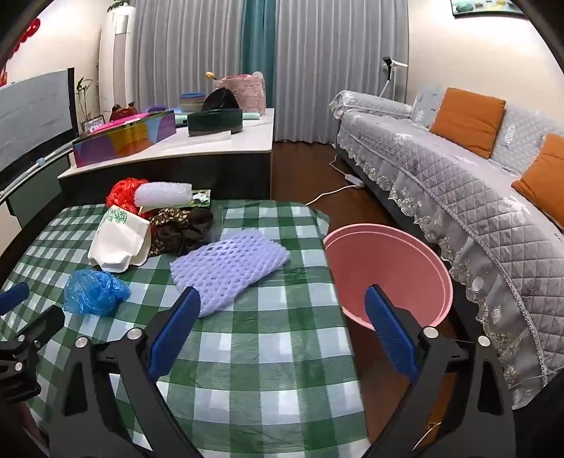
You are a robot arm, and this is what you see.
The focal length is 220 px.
Let me know the depth of the spot at pixel (247, 268). Round it.
~25 cm
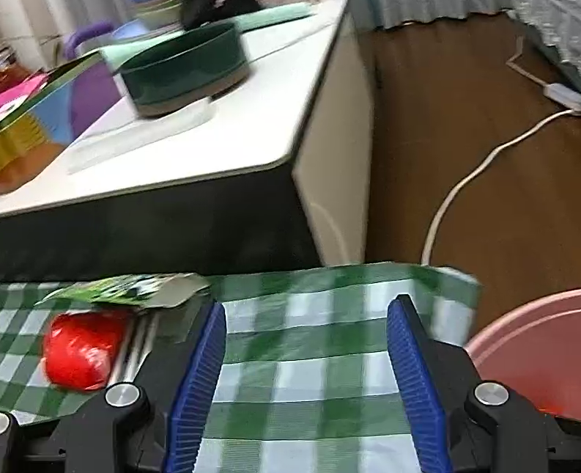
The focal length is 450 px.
Let me know the depth of the spot at pixel (377, 333). Round it.
~28 cm
